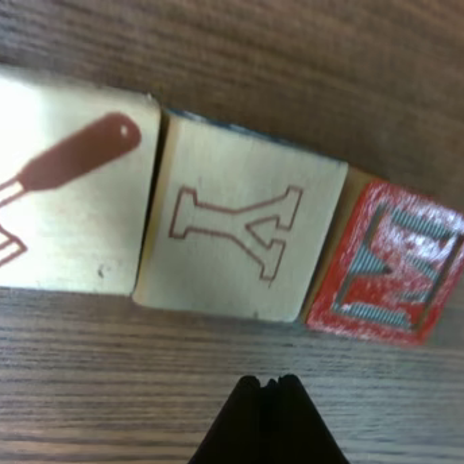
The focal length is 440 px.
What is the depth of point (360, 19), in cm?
9.6
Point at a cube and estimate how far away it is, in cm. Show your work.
Position in the image: (30, 143)
Edge pixels: (14, 286), (32, 71)
Size in the image = sqrt((32 - 14)^2 + (286 - 71)^2) = 216 px
True size: about 3.0 cm
Depth = focal length * true size / size in the image = 440 * 3.0 / 216 = 6.1 cm
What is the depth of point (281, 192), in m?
0.072
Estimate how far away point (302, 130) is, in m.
0.100
